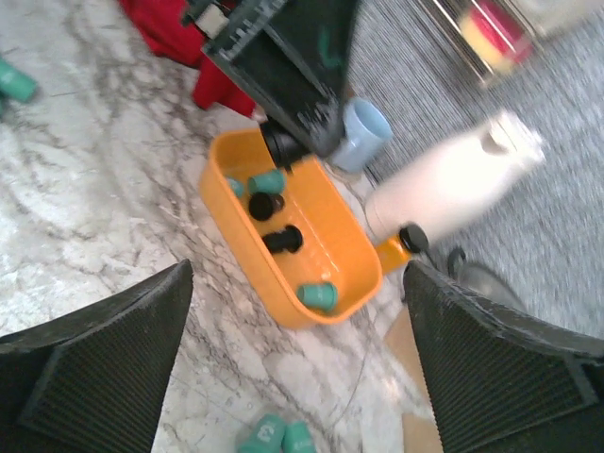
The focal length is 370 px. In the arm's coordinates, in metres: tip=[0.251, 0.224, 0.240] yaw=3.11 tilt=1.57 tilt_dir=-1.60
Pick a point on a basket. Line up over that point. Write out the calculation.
Basket: pixel (236, 236)
Spot straight below the gripper: (133, 402)
Gap right in the picture: about 0.049 m
Gap up in the picture: about 0.166 m
Picture right, in the arm's axes = (cos(yaw), sin(yaw)) = (cos(3.11), sin(3.11)) = (-1.000, 0.032)
Picture up, in the arm's axes = (-sin(yaw), cos(yaw)) = (-0.032, -1.000)
Move = gap right * picture right + gap up * picture up = 0.049 * (-1.000, 0.032) + 0.166 * (-0.032, -1.000) = (-0.054, -0.164) m
New position = tip + move = (0.251, 0.224) + (-0.054, -0.164) = (0.197, 0.060) m
Length of the move = sqrt((-0.054)^2 + (-0.164)^2) = 0.173 m
Lined up before moving (within 0.02 m)? 0.173 >= 0.02, so no
